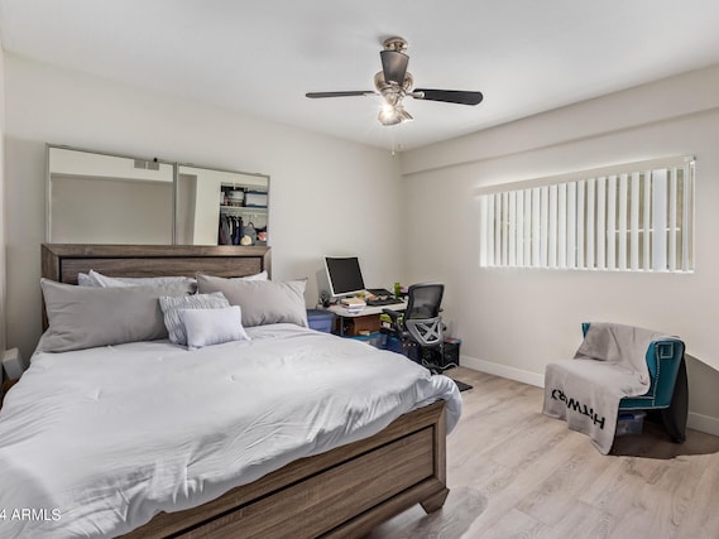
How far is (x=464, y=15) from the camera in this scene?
6.82 ft

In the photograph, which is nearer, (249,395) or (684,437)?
(249,395)

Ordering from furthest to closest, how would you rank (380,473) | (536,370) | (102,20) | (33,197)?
(536,370) → (33,197) → (102,20) → (380,473)

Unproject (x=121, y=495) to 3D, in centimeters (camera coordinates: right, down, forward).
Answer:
(-61, 58, 105)

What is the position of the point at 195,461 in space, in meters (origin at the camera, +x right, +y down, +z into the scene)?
(-0.48, 0.57, 1.19)

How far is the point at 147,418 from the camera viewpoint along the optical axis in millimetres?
1345

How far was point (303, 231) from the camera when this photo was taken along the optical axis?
162 inches

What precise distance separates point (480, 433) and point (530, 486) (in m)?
0.63

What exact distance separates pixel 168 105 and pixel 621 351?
13.2 feet

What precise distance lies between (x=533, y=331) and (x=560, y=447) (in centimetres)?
136

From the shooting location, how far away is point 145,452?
1158 mm

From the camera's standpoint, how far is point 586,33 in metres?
2.21

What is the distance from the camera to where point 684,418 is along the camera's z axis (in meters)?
2.54

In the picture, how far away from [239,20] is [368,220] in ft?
8.89

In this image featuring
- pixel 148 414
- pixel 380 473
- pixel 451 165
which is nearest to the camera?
pixel 148 414

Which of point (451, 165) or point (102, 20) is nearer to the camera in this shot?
point (102, 20)

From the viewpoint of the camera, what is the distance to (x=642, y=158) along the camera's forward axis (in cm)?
296

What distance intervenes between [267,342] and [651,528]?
2109 millimetres

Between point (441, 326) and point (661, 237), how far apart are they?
1.89m

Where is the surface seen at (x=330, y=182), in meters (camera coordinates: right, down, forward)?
(-0.31, -0.95, 4.33)

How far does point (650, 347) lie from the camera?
2.46 m

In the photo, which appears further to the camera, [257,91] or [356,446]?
[257,91]

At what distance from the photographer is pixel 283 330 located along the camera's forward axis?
273 cm
